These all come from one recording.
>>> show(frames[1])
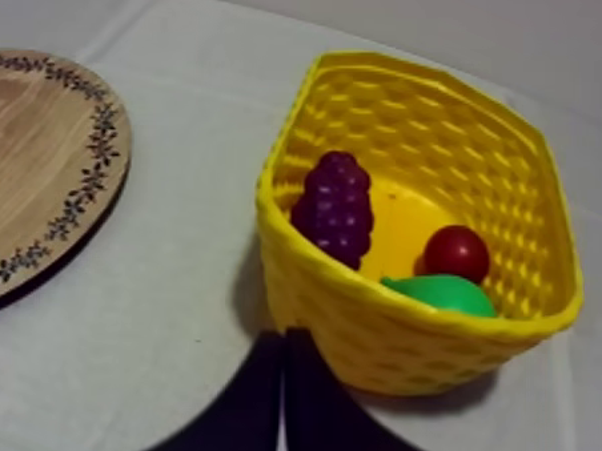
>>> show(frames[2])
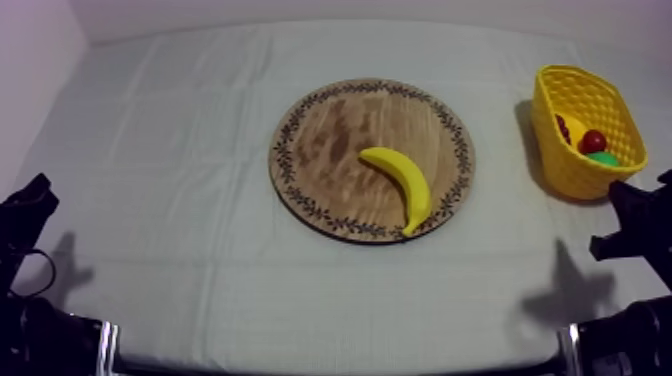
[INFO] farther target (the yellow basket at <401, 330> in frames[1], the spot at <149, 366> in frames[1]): the spot at <149, 366> in frames[1]
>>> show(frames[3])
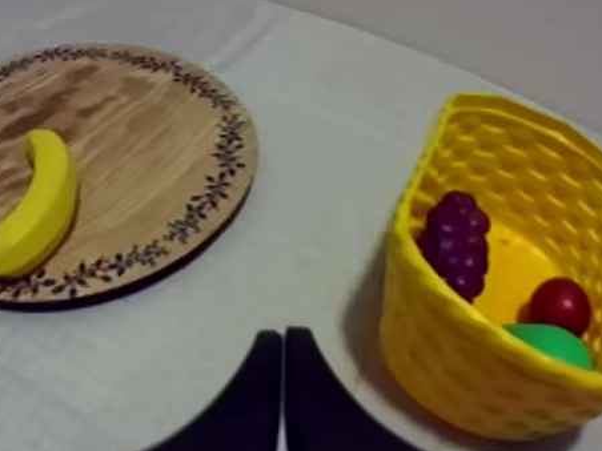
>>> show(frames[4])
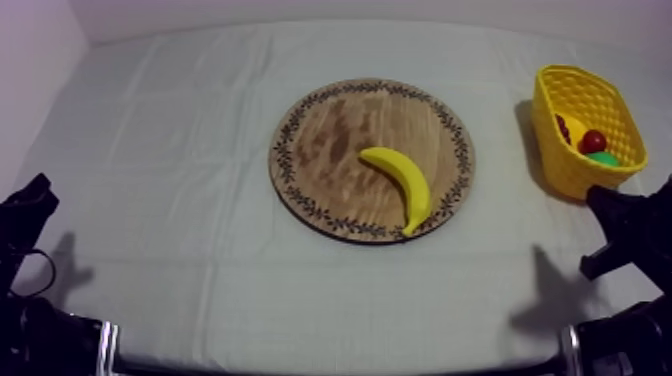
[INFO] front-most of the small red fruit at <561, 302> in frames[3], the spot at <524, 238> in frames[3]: the small red fruit at <561, 302> in frames[3]
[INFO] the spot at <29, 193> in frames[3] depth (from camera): 11 inches
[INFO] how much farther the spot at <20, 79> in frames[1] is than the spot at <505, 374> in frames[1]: 3 inches
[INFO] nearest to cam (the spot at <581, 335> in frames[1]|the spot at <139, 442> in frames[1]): the spot at <139, 442> in frames[1]
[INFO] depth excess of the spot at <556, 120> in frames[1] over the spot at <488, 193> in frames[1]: 8 inches
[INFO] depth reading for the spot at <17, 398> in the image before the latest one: 9 inches
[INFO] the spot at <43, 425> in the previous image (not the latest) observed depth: 9 inches
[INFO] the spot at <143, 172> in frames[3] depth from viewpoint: 14 inches
